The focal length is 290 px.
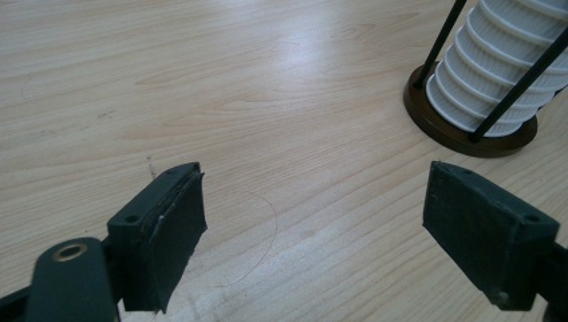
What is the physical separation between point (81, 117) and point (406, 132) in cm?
24.8

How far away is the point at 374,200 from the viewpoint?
19.2 cm

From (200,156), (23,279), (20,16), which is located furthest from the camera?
(20,16)

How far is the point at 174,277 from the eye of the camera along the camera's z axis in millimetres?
75

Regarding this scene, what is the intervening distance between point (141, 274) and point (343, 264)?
0.126 meters

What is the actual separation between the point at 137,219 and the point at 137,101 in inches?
7.45

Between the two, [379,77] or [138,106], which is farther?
[379,77]

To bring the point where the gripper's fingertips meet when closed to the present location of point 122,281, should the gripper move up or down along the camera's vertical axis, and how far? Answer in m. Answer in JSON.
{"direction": "down", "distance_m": 0.021}

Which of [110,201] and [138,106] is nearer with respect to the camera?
[110,201]

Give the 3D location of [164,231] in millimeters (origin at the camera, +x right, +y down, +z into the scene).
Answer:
(-28, 17, 69)

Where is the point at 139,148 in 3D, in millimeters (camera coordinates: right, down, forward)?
(-99, -8, 200)

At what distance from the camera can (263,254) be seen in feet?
0.543

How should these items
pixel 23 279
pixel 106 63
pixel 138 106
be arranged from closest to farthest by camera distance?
pixel 23 279, pixel 138 106, pixel 106 63

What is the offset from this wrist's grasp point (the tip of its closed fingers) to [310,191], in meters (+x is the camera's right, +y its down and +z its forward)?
(0.007, 0.014, 0.079)

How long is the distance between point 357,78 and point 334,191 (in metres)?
0.123

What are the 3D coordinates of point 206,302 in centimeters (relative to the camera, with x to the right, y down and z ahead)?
(-3.9, 7.3, 14.9)

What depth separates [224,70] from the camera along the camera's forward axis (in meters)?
0.255

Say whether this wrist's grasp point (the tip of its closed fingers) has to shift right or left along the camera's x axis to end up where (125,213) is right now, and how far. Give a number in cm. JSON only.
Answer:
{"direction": "left", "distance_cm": 4.7}

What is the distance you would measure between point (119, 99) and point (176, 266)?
194 millimetres

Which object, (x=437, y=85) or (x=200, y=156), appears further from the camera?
(x=437, y=85)

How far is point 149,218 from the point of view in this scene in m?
0.065

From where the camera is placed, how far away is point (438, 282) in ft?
0.538

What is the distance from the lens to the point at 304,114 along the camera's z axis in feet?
0.761

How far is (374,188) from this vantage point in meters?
0.197

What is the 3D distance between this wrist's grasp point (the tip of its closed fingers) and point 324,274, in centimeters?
7.7

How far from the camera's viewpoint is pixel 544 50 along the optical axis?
0.537 feet
